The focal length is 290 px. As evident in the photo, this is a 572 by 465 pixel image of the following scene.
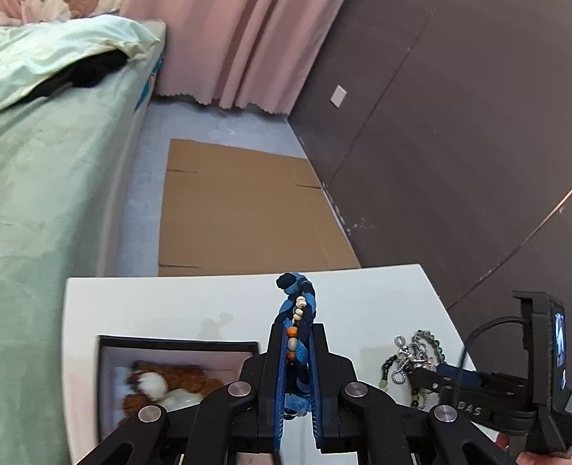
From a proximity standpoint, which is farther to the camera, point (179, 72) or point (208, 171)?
point (179, 72)

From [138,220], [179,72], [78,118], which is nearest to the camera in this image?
[78,118]

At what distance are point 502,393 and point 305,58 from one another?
5.309 ft

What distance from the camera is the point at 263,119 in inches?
64.38

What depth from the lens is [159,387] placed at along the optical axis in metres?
0.151

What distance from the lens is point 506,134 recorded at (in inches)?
21.78

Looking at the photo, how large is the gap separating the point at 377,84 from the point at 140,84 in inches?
33.43

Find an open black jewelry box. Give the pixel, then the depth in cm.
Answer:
[179,347], 16.2 cm

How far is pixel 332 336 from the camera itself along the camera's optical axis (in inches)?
10.65

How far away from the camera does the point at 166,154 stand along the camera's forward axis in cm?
109.4

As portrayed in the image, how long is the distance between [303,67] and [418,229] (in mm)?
1114

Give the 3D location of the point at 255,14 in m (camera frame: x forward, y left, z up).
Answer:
(1.093, 0.151, 1.038)

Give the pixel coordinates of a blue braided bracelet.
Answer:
(299, 307)

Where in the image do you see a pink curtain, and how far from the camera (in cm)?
[245, 13], 109.4 cm

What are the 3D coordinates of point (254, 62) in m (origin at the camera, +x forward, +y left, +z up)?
(1.309, 0.165, 0.876)

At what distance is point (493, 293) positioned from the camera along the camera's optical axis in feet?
1.875

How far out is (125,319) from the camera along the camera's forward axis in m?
0.205

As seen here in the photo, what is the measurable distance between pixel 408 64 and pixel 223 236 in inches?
35.10

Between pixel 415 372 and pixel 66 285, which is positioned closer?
pixel 66 285

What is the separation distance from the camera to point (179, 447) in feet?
0.203
